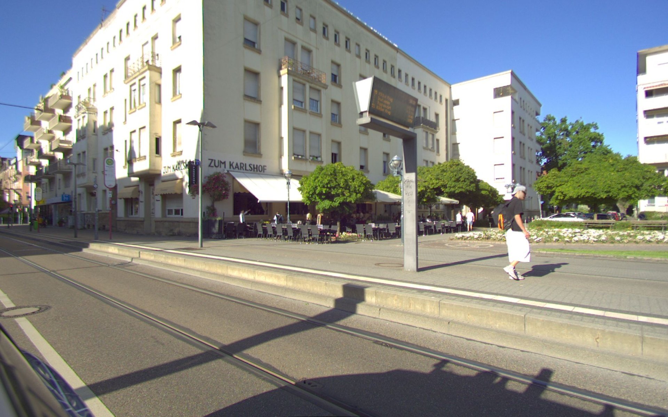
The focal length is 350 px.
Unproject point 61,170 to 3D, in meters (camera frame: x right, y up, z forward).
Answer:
(-32.04, 4.35, 41.53)

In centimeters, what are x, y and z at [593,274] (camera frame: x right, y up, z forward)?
(544, -133, 714)

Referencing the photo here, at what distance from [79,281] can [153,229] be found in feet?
60.6

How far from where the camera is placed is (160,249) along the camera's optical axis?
12.4 metres

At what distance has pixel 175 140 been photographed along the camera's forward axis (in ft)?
74.3

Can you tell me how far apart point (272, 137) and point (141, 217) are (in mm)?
11558

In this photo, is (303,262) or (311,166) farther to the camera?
(311,166)

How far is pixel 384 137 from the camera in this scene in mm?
35990

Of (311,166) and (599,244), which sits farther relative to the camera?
(311,166)

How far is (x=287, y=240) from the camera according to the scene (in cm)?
1878

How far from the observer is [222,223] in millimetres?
18454

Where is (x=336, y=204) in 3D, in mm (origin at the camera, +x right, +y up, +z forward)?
(434, 139, 18742)

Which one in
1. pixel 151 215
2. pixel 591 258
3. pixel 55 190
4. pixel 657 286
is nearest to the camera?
pixel 657 286

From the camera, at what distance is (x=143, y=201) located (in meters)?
25.5

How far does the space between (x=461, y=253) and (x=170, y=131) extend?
19.5 m

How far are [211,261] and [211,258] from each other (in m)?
0.86

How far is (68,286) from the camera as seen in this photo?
736 centimetres

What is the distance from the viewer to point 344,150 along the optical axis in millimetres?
29865

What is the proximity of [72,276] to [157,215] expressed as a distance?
16.3 meters

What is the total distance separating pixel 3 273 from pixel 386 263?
9974mm

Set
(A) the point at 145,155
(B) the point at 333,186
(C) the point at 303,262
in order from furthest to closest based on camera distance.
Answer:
1. (A) the point at 145,155
2. (B) the point at 333,186
3. (C) the point at 303,262

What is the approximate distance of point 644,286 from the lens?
570 centimetres

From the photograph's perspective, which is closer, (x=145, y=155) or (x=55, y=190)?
(x=145, y=155)
